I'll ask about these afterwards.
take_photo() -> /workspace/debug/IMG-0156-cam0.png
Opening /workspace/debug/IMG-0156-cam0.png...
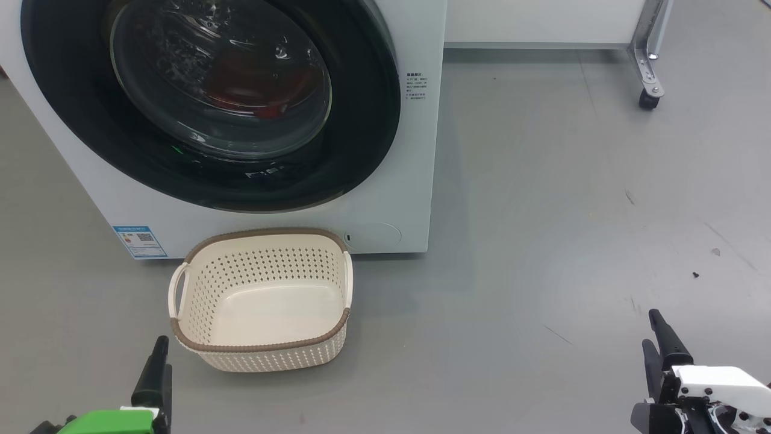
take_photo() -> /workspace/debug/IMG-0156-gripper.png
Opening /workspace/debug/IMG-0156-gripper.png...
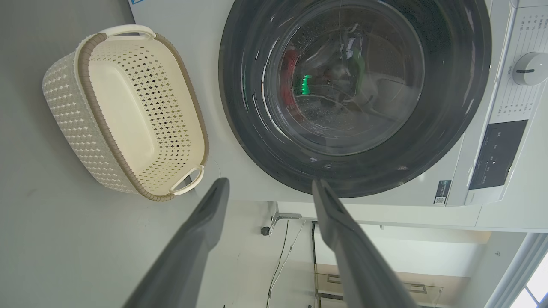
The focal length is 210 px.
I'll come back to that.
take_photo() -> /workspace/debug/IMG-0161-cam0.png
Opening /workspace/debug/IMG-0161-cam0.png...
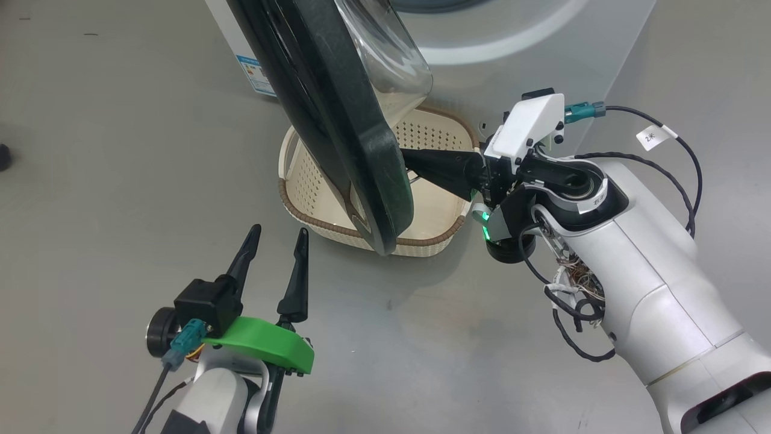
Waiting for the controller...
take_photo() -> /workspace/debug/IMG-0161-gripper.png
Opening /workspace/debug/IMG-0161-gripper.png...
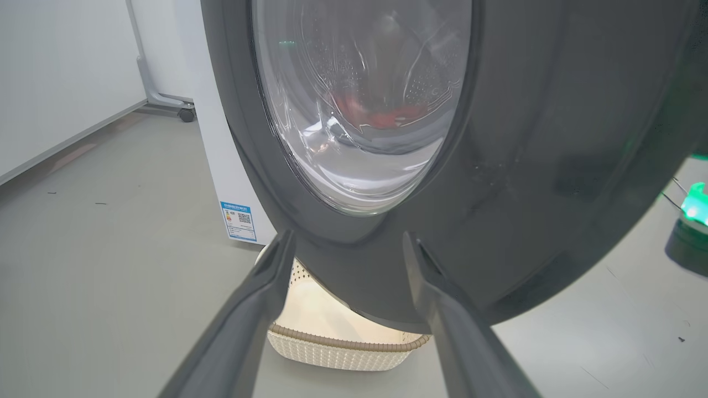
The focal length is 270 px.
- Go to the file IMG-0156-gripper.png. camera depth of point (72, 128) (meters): 0.28
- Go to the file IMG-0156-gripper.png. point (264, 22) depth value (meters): 0.36
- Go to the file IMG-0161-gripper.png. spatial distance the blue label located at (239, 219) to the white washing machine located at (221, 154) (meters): 0.16
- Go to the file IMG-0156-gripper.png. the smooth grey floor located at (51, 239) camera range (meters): 0.32
